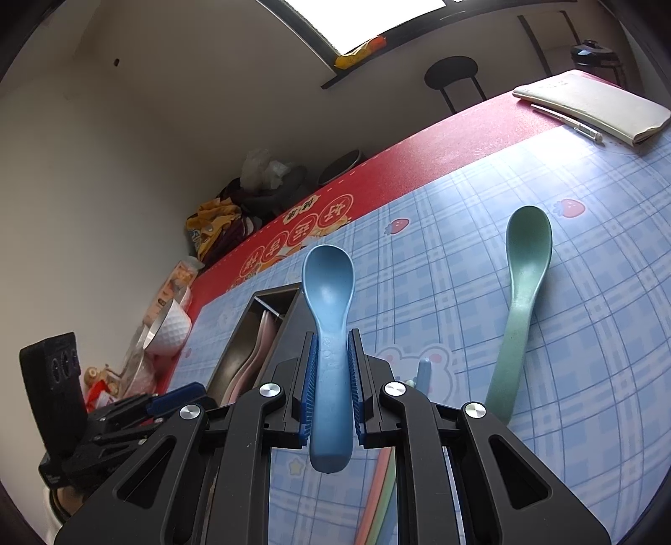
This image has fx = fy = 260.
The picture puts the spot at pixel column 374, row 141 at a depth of 106.1 centimeters.
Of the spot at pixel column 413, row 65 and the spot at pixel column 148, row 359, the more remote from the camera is the spot at pixel column 413, row 65.
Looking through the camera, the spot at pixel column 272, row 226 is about 59.1 centimeters away.
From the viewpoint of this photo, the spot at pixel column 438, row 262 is 20.3 centimeters away.
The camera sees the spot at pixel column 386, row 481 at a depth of 11.1 centimeters.
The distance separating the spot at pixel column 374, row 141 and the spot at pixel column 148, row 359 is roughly 118.6 centimeters.
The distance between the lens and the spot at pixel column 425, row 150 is 34.5 centimeters.
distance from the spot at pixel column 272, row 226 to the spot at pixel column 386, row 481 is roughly 56.3 centimeters
